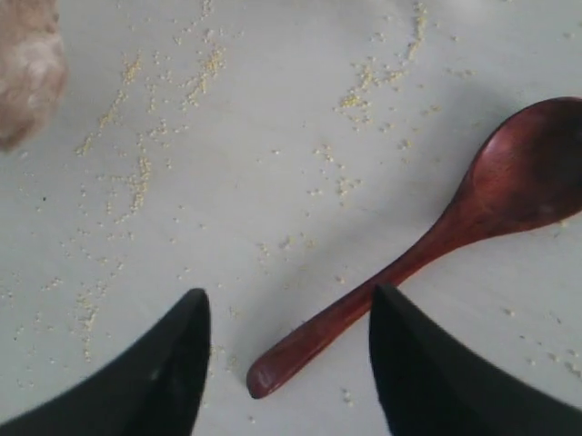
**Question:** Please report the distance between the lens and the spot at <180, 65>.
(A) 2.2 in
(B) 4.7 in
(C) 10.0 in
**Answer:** C

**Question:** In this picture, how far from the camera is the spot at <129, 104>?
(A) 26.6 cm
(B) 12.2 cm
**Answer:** A

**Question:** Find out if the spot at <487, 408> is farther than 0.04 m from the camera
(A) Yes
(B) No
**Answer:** A

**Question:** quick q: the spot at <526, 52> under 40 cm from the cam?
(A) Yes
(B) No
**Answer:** A

